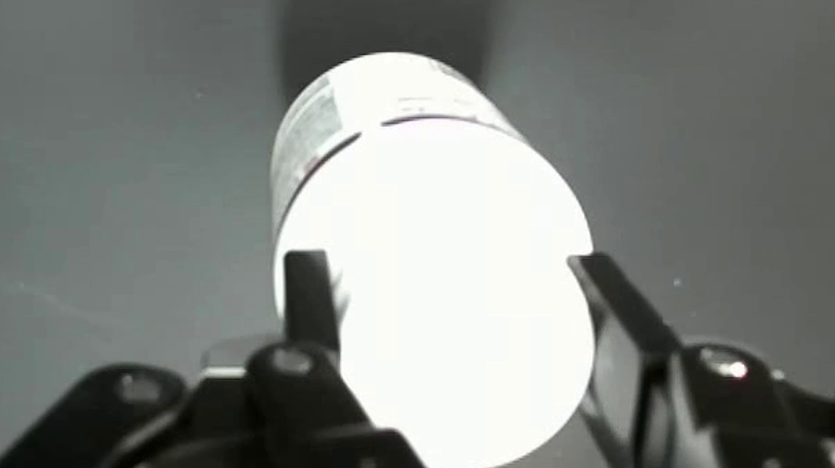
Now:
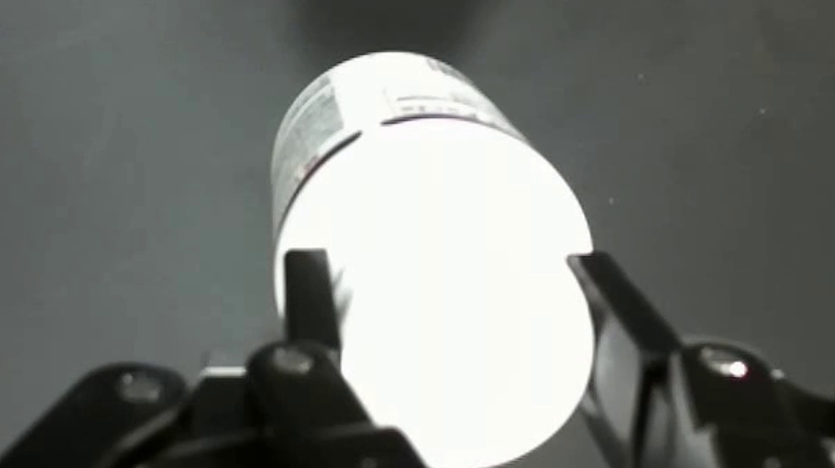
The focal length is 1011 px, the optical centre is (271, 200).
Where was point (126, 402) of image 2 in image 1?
on the gripper
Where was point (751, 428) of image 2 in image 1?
on the gripper
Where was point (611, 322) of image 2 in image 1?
on the gripper
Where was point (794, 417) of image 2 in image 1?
on the gripper
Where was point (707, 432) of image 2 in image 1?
on the gripper
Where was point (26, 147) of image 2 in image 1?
out of view
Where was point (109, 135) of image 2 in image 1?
out of view
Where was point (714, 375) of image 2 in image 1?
on the gripper
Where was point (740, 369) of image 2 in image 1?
on the gripper
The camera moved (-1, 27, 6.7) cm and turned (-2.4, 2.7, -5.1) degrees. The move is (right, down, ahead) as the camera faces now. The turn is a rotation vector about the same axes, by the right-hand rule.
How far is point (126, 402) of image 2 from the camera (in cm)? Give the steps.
In image 1: it moves with the camera, so can't triangulate
Depth by eye ≈ 11.4 cm
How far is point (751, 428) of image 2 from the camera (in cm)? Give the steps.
In image 1: it moves with the camera, so can't triangulate
Depth by eye ≈ 10.6 cm
